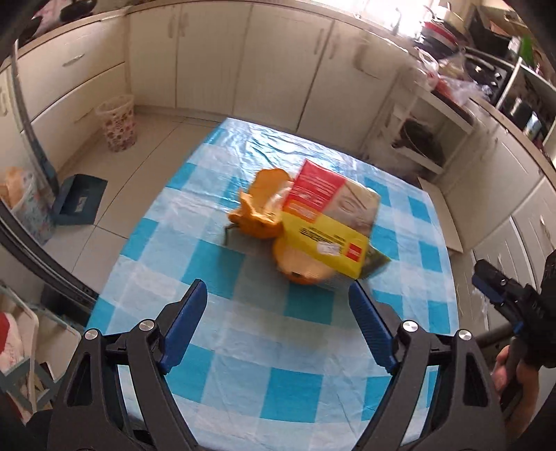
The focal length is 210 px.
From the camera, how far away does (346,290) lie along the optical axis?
0.24 m

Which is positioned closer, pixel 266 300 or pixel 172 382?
pixel 172 382

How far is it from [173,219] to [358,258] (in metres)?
0.21

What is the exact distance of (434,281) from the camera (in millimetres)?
273

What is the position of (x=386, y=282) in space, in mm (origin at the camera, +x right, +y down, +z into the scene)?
(149, 78, 256)

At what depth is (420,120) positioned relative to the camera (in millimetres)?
796

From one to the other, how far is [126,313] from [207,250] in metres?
0.12

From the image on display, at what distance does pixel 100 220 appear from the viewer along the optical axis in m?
0.62

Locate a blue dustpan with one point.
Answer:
(79,205)

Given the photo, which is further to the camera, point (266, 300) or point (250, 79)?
point (250, 79)

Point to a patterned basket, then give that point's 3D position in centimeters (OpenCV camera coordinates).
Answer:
[118, 121], at (-74.8, -49.2, 71.5)

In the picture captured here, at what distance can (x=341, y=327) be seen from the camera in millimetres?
210

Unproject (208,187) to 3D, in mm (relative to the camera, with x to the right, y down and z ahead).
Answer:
(-94, -53, 279)

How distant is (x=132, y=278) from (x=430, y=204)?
1.804ft

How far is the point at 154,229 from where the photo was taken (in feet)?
0.73

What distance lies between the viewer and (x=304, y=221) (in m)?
0.20

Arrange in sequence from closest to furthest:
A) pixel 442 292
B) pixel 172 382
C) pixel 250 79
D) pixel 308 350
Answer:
pixel 172 382, pixel 308 350, pixel 442 292, pixel 250 79

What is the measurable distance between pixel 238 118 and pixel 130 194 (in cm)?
69.9

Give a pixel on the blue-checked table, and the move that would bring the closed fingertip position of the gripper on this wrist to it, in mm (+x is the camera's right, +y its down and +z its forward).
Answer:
(250, 347), offset (-25, 81, 49)

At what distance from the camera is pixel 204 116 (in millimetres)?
1080
